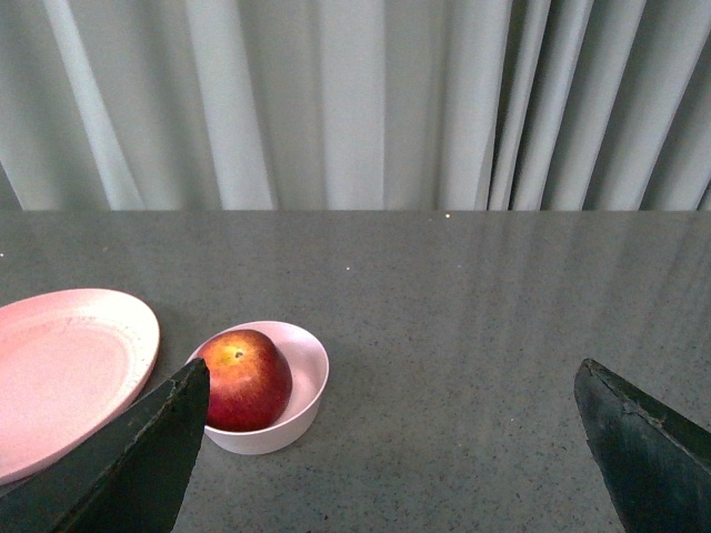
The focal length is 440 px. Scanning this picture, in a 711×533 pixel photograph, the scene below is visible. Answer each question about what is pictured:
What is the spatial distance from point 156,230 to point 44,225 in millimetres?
177

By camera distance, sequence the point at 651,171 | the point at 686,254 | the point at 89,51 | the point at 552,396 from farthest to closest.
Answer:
1. the point at 651,171
2. the point at 686,254
3. the point at 89,51
4. the point at 552,396

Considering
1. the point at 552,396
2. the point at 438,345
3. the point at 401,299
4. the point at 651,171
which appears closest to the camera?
the point at 552,396

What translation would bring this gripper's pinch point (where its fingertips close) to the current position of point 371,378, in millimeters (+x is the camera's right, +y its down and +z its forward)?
(7, 77, 312)

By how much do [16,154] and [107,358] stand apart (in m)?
0.44

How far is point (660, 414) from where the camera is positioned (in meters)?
0.08

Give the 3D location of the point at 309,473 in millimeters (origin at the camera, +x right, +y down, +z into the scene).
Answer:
(-35, 153, 333)

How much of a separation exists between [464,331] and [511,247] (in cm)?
20.6

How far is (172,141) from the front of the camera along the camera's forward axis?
2.197 feet

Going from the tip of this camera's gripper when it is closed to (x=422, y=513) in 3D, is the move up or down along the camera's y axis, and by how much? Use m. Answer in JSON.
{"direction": "down", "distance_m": 0.147}

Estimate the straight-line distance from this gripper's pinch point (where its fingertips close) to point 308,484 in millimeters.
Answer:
266

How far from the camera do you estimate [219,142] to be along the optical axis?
0.65m

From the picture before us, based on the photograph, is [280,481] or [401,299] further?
[401,299]

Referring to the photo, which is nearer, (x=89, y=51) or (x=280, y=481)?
(x=280, y=481)

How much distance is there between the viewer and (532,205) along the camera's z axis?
697 mm

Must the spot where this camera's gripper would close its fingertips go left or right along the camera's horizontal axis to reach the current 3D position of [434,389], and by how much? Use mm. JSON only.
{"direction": "right", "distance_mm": 64}

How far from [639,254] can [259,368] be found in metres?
0.54

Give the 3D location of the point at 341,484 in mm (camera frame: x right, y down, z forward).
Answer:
(-11, 158, 326)

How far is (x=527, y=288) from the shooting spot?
1.748ft

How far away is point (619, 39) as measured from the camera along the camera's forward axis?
1.794ft

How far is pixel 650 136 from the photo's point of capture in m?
0.62

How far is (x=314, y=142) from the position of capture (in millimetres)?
671

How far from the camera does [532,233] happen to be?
2.125ft

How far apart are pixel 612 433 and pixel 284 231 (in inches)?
23.30

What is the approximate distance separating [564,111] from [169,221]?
0.60 metres

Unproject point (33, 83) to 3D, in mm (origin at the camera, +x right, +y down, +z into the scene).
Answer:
(-461, -269, 627)

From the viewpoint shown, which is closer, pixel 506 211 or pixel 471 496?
pixel 471 496
